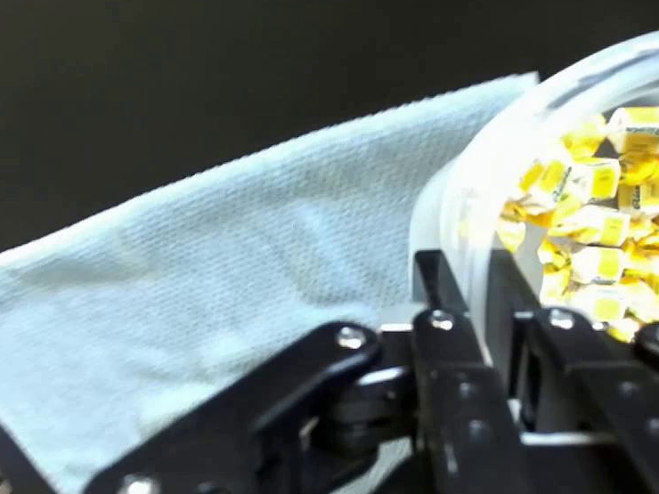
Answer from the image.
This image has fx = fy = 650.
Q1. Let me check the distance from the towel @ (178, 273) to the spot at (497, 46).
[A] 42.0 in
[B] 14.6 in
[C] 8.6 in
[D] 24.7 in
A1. [C]

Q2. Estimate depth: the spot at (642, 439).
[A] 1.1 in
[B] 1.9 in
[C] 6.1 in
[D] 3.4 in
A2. [D]

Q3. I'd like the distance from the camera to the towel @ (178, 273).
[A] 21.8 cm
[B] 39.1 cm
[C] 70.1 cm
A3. [B]

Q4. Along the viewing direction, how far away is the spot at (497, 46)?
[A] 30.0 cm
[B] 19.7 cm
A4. [A]

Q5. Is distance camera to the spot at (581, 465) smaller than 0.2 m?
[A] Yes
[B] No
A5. [A]

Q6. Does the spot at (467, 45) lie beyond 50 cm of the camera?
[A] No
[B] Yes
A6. [A]

